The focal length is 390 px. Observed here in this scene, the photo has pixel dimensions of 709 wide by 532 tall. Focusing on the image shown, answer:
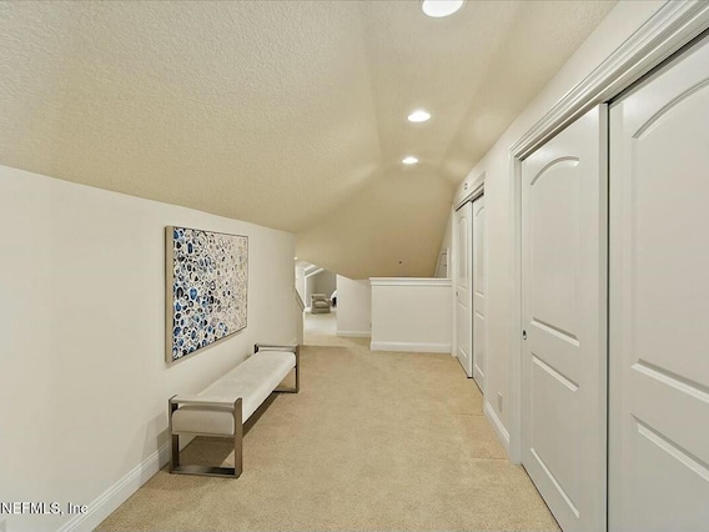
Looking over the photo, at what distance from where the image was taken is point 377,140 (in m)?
3.33

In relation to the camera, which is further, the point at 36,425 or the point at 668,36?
the point at 36,425

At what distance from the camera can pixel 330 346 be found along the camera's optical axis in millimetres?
5714

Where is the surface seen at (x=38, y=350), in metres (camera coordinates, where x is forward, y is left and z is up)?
(1.50, 1.23, -0.33)

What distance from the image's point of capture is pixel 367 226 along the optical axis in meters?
5.77

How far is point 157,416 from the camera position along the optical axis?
227cm

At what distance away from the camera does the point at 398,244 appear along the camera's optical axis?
6.21 m

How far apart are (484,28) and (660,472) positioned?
5.40 ft

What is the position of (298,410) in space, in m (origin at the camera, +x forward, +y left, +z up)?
(3.22, 0.46, -1.19)

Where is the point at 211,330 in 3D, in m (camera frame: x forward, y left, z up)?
(2.84, 1.05, -0.47)

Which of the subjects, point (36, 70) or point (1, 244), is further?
point (1, 244)

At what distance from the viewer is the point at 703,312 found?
101cm

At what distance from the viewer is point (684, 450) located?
1.08 m

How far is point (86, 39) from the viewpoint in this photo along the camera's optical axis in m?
1.07

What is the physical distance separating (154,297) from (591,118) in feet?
7.61

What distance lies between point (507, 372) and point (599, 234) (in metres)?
1.34

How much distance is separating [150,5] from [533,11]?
4.14ft

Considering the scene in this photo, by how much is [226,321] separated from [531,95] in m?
2.59

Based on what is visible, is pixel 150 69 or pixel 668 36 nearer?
pixel 668 36

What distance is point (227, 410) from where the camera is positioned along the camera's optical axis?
2180 mm

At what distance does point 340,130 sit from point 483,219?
159 cm

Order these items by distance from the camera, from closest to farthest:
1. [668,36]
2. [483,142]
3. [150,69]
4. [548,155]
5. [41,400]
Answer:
[668,36]
[150,69]
[41,400]
[548,155]
[483,142]

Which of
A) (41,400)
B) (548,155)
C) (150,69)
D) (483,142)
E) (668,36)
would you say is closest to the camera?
(668,36)
